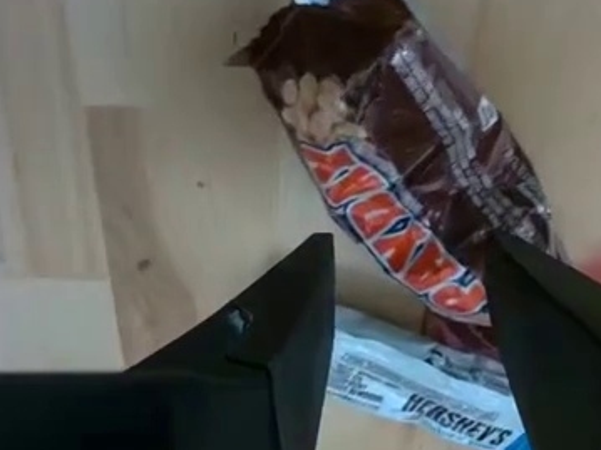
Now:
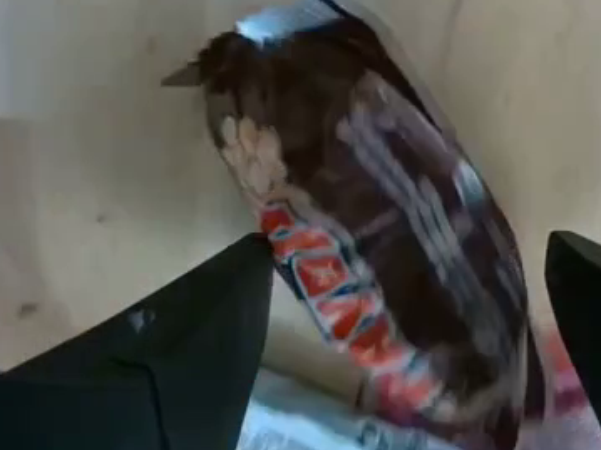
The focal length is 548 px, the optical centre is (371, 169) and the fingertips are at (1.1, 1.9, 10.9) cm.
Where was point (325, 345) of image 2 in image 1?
[386, 279]
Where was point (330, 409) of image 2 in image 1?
[400, 336]
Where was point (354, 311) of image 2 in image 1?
[406, 244]
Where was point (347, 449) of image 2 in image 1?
[416, 367]
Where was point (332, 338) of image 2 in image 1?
[391, 272]
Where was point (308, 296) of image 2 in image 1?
[366, 238]
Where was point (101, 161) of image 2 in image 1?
[196, 133]
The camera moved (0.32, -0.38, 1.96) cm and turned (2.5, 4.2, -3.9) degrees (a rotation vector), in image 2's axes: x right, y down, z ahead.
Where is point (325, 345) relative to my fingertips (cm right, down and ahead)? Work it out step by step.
In image 1: (386, 279)
Lens distortion: small
Without the rotation = (386, 279) rotated by (-2.5, -4.2, 3.9) degrees = (337, 304)
Shift in y = 304 - 345 = -41 px
Pixels from centre = 304 - 169 = 135 px
Depth = (focal length * move down - pixels from centre * move ahead) / shift = (548 * (-0.38) - 135 * 1.96) / (-41) = (-208.24 - 264.6) / (-41) = -472.84 / (-41) = 11.5 cm
Right of the camera = (x - centre x) * depth / focal length = (325 - 371) * 11.5 / 548 = -1.0 cm
Down from the camera = (y - centre y) * depth / focal length = (345 - 169) * 11.5 / 548 = 3.7 cm
From the fingertips = (right, down, depth) - fingertips = (-1.0, 3.7, 11.5) - (1.1, 1.9, 10.9) = (-2.1, 1.8, 0.6) cm
Would closing now pinch that exact spot? no
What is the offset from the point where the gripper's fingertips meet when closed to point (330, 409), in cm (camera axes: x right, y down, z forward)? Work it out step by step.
In image 1: (400, 336)
Lens distortion: small
Without the rotation = (400, 336) rotated by (-2.5, -4.2, 3.9) degrees = (348, 363)
Shift in y = 363 - 409 = -46 px
Pixels from centre = 363 - 169 = 194 px
Depth = (focal length * move down - pixels from centre * move ahead) / shift = (548 * (-0.38) - 194 * 1.96) / (-46) = (-208.24 - 380.24) / (-46) = -588.48 / (-46) = 12.8 cm
Right of the camera = (x - centre x) * depth / focal length = (330 - 371) * 12.8 / 548 = -1.0 cm
Down from the camera = (y - centre y) * depth / focal length = (409 - 169) * 12.8 / 548 = 5.6 cm
From the fingertips = (right, down, depth) - fingertips = (-1.0, 5.6, 12.8) - (1.1, 1.9, 10.9) = (-2.1, 3.7, 1.9) cm
Would closing now pinch that exact spot? no
